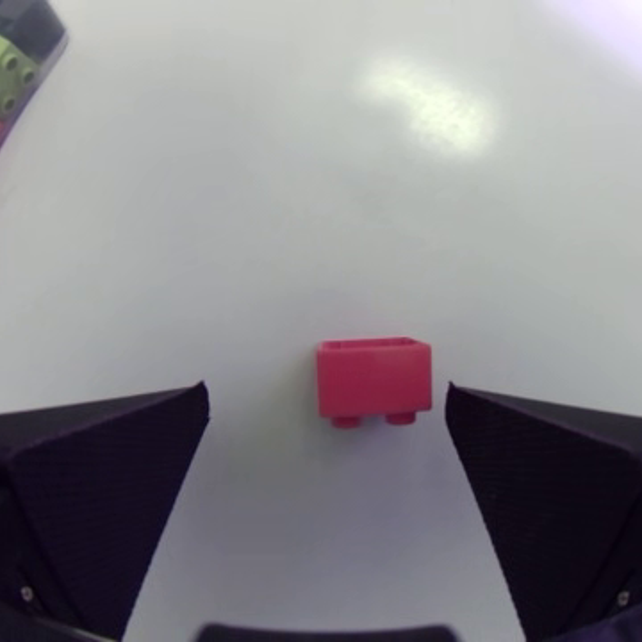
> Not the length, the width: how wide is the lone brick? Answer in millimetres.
22
